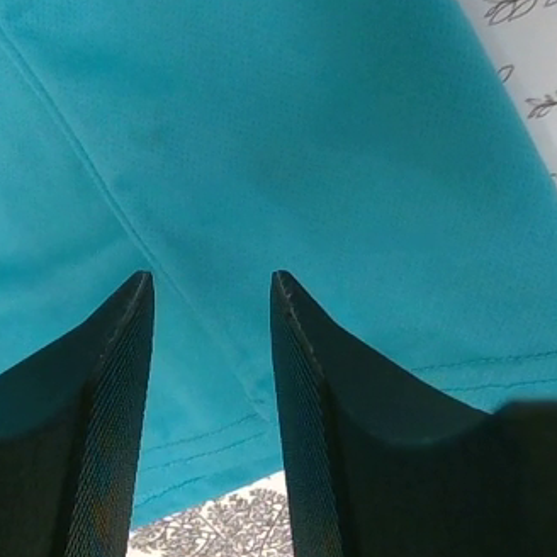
How far do I need to slide sideways to line up with the teal fabric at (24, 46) in inches? left 2.2 in
How far is the teal fabric in front of your fingers, counting only the direction they point in inches? roughly 3.1 in
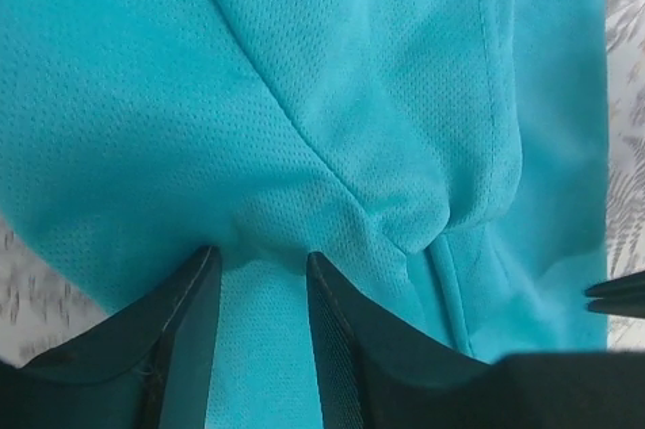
How far is the teal fabric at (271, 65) in front of your fingers, counting only the direction they point in inches? roughly 1.2 in
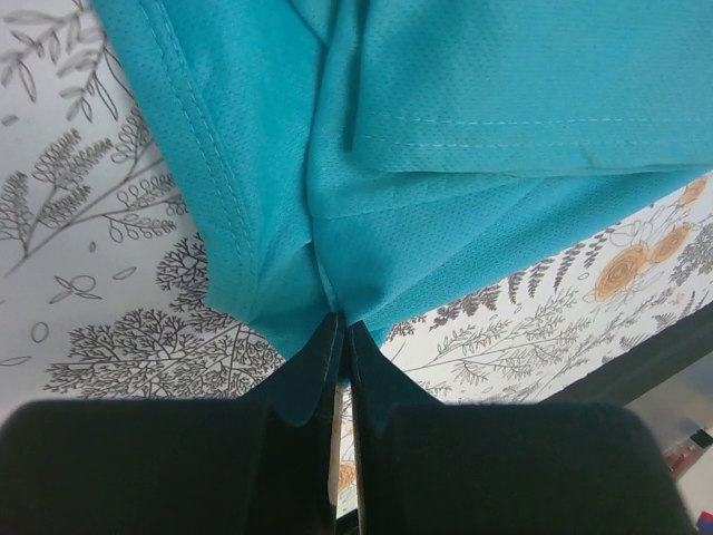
How far is the teal fabric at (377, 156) in front of your fingers, counting only the direction they point in inches? roughly 0.8 in
